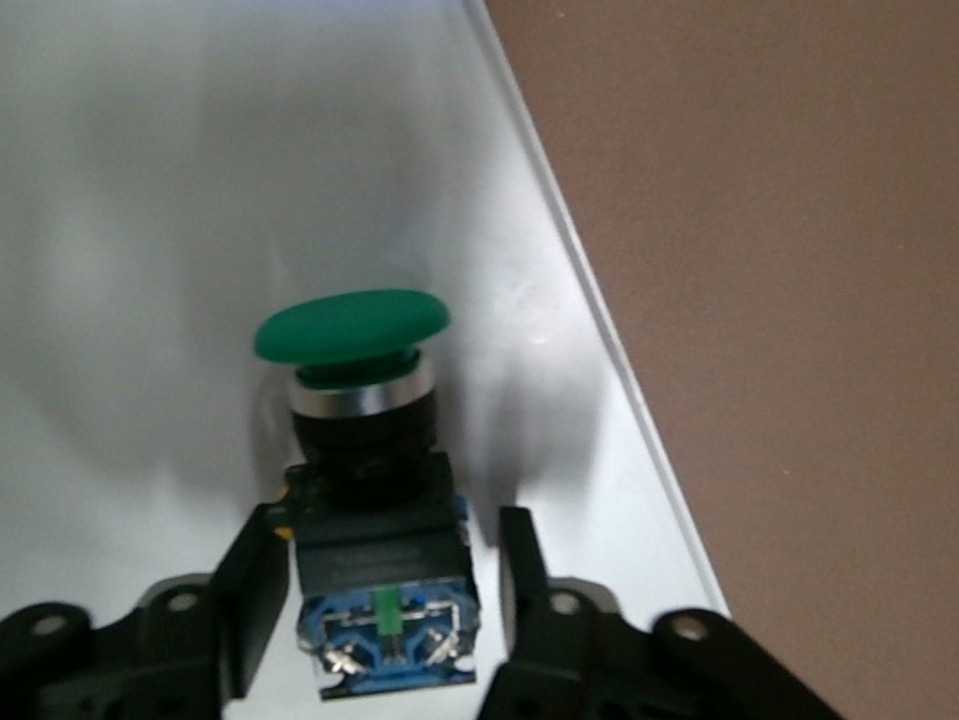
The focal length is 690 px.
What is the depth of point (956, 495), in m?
0.245
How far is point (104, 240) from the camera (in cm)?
15.1
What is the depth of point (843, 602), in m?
0.251
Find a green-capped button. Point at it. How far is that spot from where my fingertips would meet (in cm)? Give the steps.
Where the fingertips would meet: pixel (398, 545), depth ≈ 16.4 cm
Green-capped button: pixel (358, 336), depth ≈ 13.3 cm
Ahead = object depth − fingertip depth = 13.3 − 16.4 = -3.1 cm
Right of the fingertips ≈ -0.6 cm
Down from the fingertips ≈ -5.2 cm
Straight-line distance = √(ahead² + right² + down²) = √((-3.1)² + (-0.6)² + (-5.2)²) = 6.1 cm
